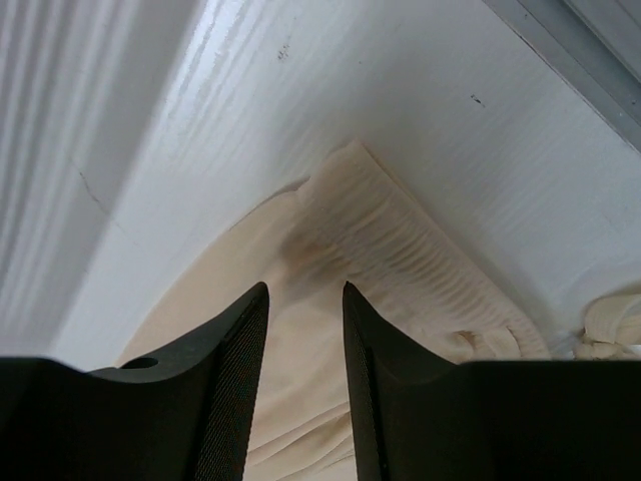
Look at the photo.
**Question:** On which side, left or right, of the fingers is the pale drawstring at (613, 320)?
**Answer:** right

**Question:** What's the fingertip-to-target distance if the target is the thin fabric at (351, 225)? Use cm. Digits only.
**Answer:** 3.5

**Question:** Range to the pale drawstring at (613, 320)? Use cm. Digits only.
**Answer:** 19.3

